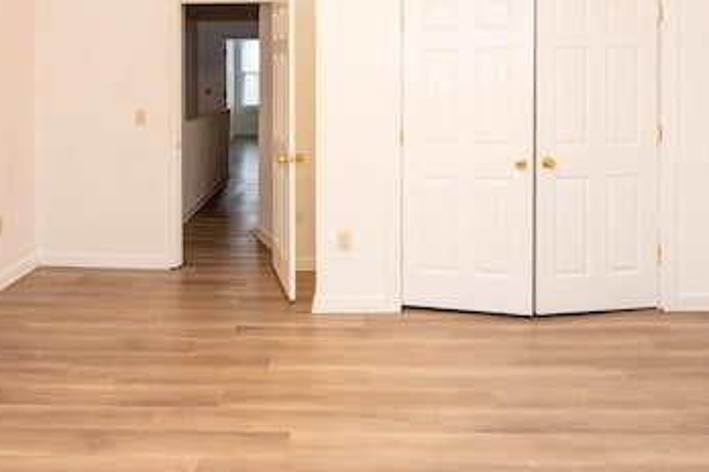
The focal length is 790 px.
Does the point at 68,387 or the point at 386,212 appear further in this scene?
the point at 386,212

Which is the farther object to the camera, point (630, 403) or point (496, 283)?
point (496, 283)

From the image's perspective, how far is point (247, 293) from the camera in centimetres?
533

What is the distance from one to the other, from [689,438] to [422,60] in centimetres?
258

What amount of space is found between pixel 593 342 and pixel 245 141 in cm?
1376

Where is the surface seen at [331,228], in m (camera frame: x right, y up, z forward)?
(-0.14, 0.05, 4.84)

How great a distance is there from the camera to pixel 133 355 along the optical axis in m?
4.17

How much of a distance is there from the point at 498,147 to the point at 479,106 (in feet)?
0.87

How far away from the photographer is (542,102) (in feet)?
14.7

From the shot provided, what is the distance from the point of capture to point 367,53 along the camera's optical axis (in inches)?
183

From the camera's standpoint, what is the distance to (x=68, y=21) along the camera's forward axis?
5.88 m

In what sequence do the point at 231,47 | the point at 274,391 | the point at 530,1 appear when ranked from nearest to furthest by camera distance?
the point at 274,391 < the point at 530,1 < the point at 231,47

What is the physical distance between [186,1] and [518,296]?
326cm

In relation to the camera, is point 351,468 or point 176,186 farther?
point 176,186

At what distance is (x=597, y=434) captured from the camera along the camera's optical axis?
3.11m

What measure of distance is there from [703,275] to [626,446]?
6.74 feet

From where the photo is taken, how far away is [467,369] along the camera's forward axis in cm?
387

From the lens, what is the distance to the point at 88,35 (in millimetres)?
5889

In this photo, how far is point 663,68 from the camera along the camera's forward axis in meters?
4.48

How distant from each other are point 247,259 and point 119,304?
1.43 meters

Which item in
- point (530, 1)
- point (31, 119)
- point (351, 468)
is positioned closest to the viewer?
point (351, 468)

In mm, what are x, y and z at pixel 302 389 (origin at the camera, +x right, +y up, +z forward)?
(-228, -686, 3646)

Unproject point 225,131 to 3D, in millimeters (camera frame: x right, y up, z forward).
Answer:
(-1788, 1472, 11056)
